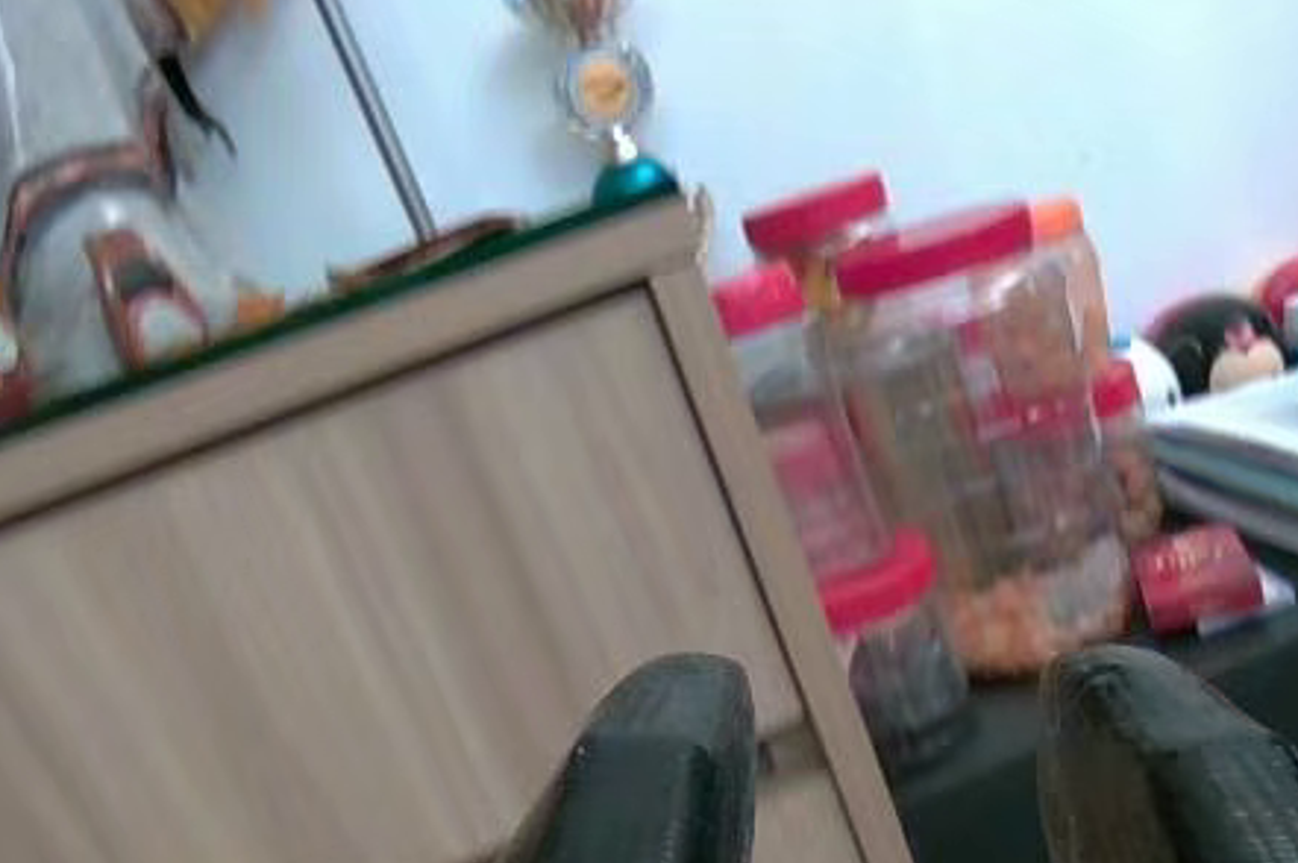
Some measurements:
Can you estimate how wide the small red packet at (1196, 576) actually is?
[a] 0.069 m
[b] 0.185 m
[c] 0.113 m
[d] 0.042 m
[a]
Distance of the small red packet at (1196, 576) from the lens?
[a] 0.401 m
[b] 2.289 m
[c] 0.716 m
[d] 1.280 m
[c]
